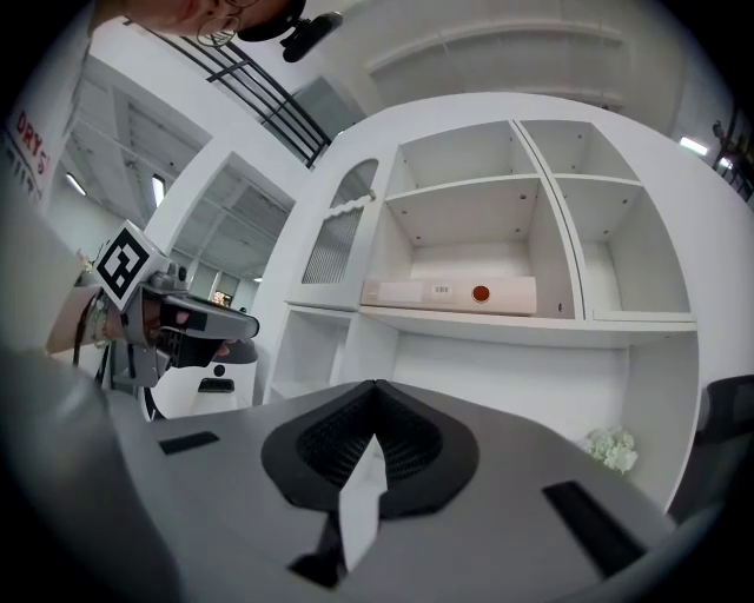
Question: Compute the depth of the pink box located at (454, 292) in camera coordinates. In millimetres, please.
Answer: 276 millimetres

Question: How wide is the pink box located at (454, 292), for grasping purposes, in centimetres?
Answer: 5.1 centimetres

